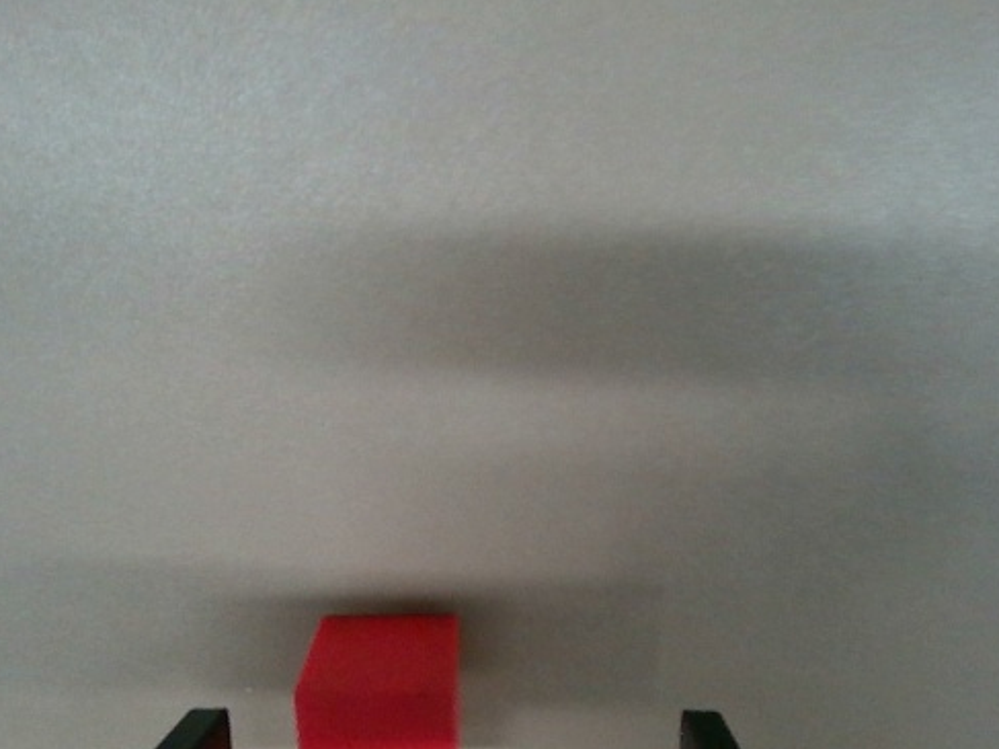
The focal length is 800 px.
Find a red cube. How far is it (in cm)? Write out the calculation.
Position in the image: (380, 680)
Edge pixels: (296, 720), (456, 720)
Apparent size = 456 - 296 = 160 px
Actual size ≈ 3.3 cm
Depth = focal length · actual size / apparent size = 800 · 3.3 / 160 = 16.5 cm
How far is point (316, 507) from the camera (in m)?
0.180
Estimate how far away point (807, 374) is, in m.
0.172
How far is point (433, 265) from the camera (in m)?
0.165
